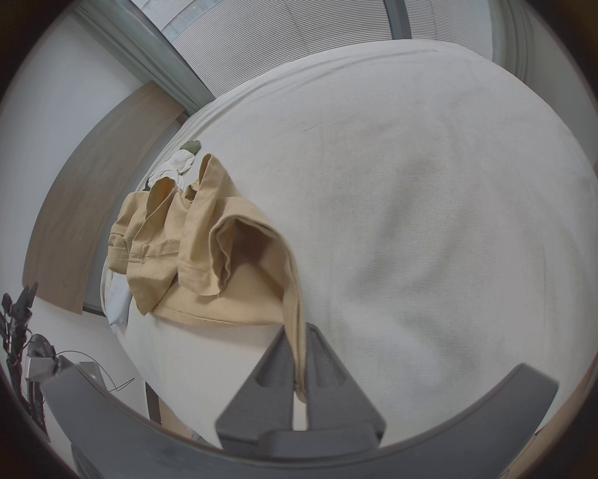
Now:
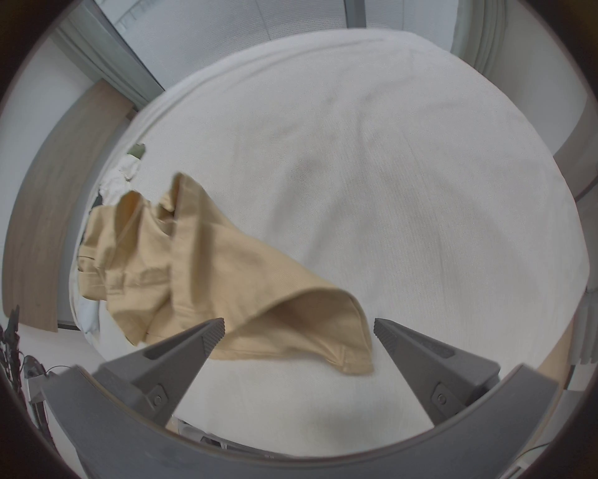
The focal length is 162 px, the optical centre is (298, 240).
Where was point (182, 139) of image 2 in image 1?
[248, 134]
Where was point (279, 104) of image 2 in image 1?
[362, 102]
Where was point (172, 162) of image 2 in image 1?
[234, 157]
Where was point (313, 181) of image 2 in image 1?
[432, 183]
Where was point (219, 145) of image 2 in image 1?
[299, 139]
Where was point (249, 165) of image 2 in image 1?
[346, 159]
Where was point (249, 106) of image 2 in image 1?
[327, 104]
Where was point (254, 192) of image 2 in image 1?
[360, 189]
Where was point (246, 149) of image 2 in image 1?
[337, 143]
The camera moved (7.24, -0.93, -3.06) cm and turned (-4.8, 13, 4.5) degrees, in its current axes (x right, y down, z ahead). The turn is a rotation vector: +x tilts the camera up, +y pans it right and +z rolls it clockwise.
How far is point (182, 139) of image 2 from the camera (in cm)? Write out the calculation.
In image 1: (248, 134)
Lens distortion: too large to triangulate
Depth by eye ≈ 27.7 cm
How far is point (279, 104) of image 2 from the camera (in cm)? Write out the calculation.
In image 1: (362, 102)
Lens distortion: too large to triangulate
Depth by eye ≈ 22.7 cm
